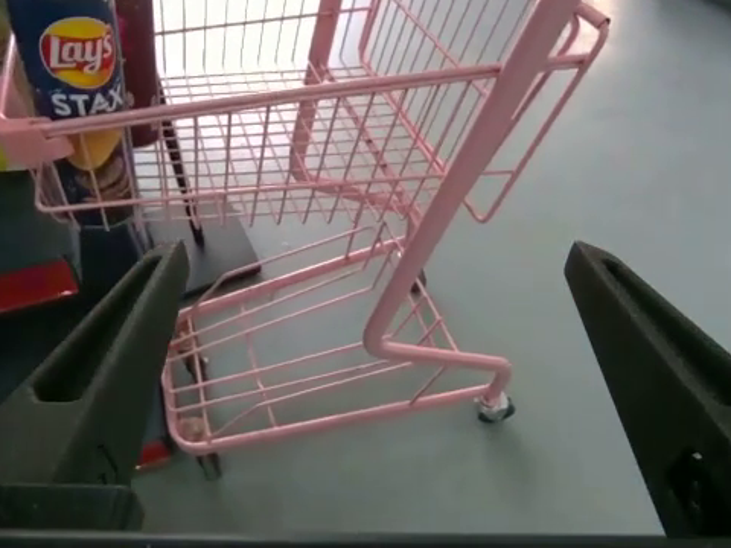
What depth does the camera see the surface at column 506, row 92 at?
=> I'd estimate 15.3 inches.
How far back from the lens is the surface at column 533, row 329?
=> I'd estimate 47.2 inches.
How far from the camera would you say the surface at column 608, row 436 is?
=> I'd estimate 41.5 inches.
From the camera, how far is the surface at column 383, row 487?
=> About 36.4 inches from the camera.
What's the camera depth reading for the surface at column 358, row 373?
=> The surface at column 358, row 373 sits about 41.4 inches away.
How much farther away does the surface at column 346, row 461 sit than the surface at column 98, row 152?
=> Depth difference is 22.6 inches.
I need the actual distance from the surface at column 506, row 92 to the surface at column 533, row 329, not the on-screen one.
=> Around 35.5 inches.
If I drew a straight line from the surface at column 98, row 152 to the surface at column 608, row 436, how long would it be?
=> Straight line: 42.0 inches.
